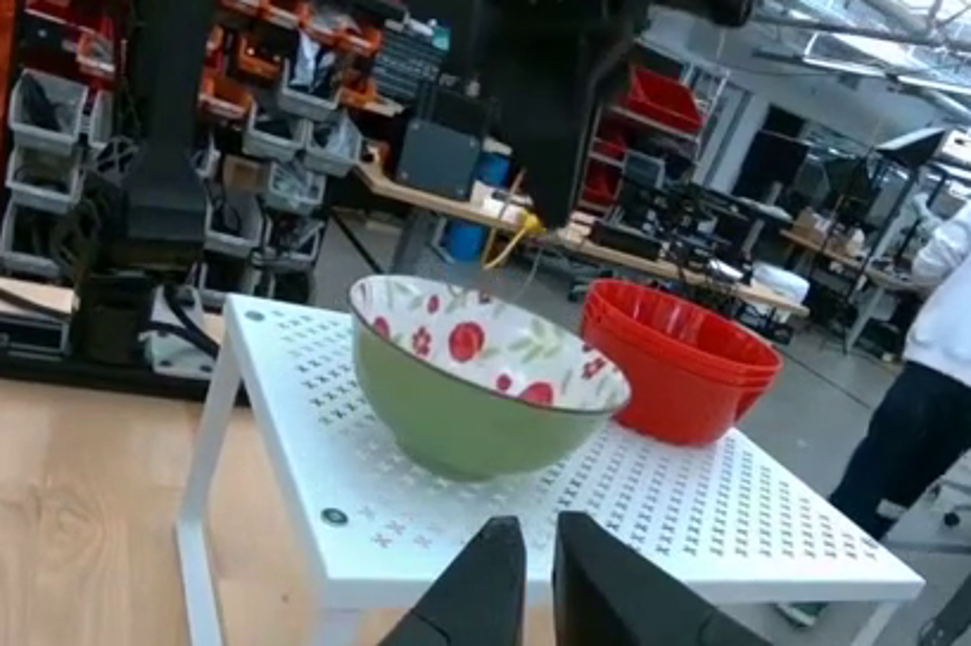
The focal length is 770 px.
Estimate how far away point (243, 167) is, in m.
2.14
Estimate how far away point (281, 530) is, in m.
0.51
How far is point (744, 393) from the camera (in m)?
0.43
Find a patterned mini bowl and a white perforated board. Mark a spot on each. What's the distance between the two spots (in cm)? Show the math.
Patterned mini bowl: at (459, 407), depth ≈ 28.2 cm
White perforated board: at (706, 507), depth ≈ 37.9 cm
Gap across the image ≈ 13.3 cm
Depth gap = 37.9 - 28.2 = 9.7 cm
Straight-line distance = sqrt(gap across the image^2 + depth gap^2) = sqrt(13.3^2 + 9.7^2) = 16.5 cm
